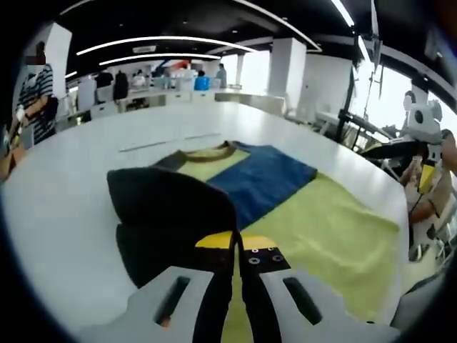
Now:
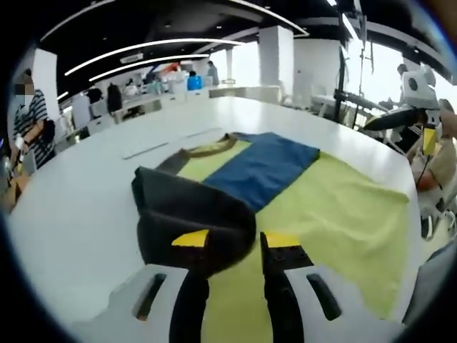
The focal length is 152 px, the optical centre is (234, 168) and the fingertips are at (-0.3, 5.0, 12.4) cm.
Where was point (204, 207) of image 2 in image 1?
[194, 214]
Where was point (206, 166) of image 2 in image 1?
[201, 172]
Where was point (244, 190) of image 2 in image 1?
[236, 202]
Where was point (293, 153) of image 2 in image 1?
[289, 171]
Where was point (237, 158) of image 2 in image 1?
[233, 168]
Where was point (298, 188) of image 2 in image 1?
[290, 207]
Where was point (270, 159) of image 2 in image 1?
[266, 174]
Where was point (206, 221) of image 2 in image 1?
[194, 229]
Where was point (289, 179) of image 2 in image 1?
[282, 196]
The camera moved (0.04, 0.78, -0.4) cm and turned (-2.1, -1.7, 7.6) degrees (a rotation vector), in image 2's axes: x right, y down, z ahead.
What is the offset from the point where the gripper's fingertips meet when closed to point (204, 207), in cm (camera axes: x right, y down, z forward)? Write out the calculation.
Match in image 1: (194, 214)
Lens distortion: small
With the camera's turn undone = (194, 214) rotated by (2.1, 1.7, -7.6) degrees = (205, 212)
Disparity in y = 212 - 207 = 5 px, too small to triangulate
Depth: about 15.9 cm
Right of the camera: about -3.3 cm
Down from the camera: about 4.2 cm
Offset = (right, down, depth) - fingertips = (-3.3, 4.2, 15.9) - (-0.3, 5.0, 12.4) = (-3.0, -0.8, 3.5) cm
Between the fingers? no
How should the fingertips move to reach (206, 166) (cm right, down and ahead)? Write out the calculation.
Match in image 1: (201, 172)
Lens distortion: small
With the camera's turn undone = (201, 172) rotated by (2.1, 1.7, -7.6) degrees = (206, 170)
Disparity in y = 170 - 166 = 4 px, too small to triangulate
Depth: about 25.7 cm
Right of the camera: about -4.9 cm
Down from the camera: about -0.4 cm
Offset = (right, down, depth) - fingertips = (-4.9, -0.4, 25.7) - (-0.3, 5.0, 12.4) = (-4.6, -5.4, 13.3) cm
Between the fingers? no
